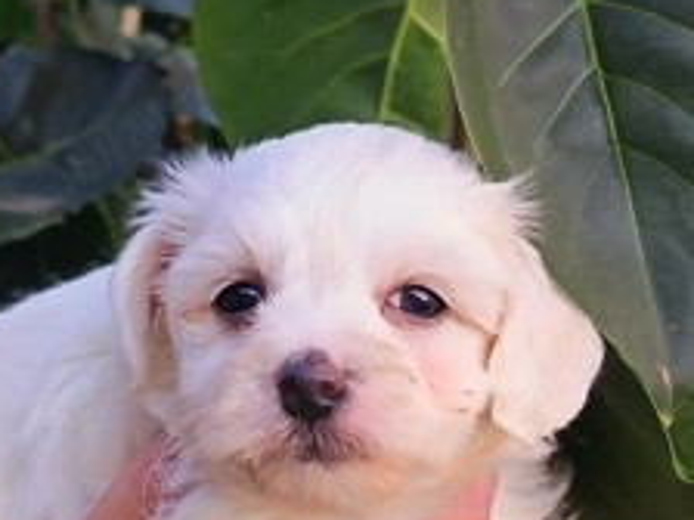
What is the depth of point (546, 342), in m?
0.442
